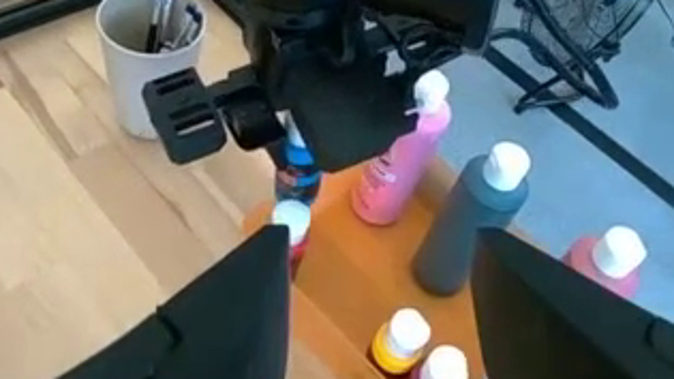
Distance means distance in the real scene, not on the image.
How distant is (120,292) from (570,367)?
0.51m

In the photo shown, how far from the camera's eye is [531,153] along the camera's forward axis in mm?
1931

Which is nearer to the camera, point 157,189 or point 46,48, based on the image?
point 157,189

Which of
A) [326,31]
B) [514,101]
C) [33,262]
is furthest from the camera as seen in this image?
[514,101]

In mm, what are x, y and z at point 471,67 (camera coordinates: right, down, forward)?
(406, -370, 2084)

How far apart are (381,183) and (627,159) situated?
5.321 feet

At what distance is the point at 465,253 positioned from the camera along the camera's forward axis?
546 millimetres

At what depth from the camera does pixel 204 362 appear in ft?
0.21

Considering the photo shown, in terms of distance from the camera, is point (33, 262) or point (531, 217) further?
point (531, 217)

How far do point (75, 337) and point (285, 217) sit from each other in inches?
7.06

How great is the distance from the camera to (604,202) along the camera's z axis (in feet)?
6.17

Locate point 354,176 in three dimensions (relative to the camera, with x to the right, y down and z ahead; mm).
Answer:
(16, -13, 656)

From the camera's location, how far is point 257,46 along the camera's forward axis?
36.6 cm

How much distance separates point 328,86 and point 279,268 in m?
0.28

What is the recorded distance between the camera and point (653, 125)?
2.10 meters

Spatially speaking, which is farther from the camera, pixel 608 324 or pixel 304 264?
pixel 304 264

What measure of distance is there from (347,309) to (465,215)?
0.429 ft

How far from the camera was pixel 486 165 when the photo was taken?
49.5cm

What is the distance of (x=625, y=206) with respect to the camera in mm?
1886

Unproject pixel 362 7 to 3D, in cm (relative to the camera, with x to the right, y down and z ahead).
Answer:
(1.3, -9.3, 35.1)

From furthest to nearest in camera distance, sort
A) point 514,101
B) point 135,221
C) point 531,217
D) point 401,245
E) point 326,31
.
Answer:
point 514,101, point 531,217, point 401,245, point 135,221, point 326,31

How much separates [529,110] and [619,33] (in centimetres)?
35.3

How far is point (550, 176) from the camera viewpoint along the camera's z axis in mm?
1891
